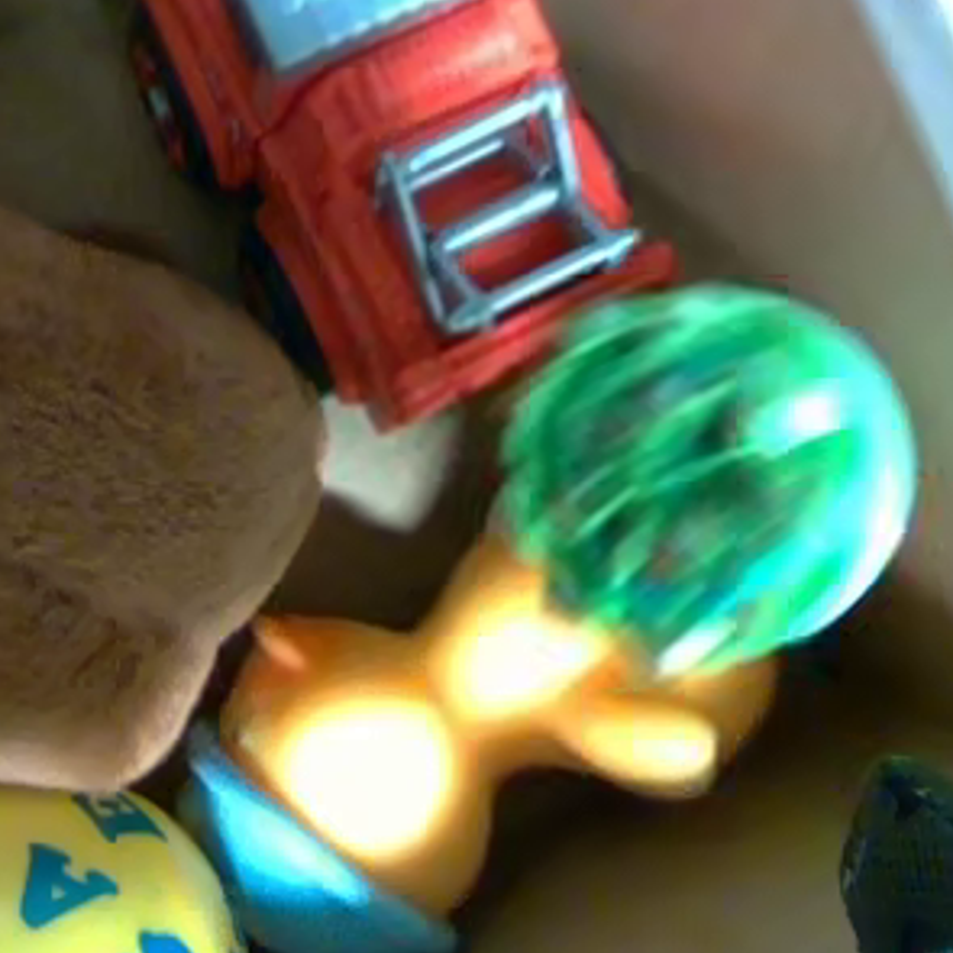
If the orange duck should be pushed toward the yellow ball at (37, 912), do the fingers go on its right or left side in the camera image? Answer in JSON.
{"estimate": "right"}
Suppose the picture is reflected across a vertical line. Would the yellow ball at (37, 912) then sit to the right or left of the red truck? Answer in JSON.
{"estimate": "right"}
Would pushing the blurred green ball at (712, 476) toward the orange duck send it rightward in this image? Answer in JSON.
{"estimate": "no"}
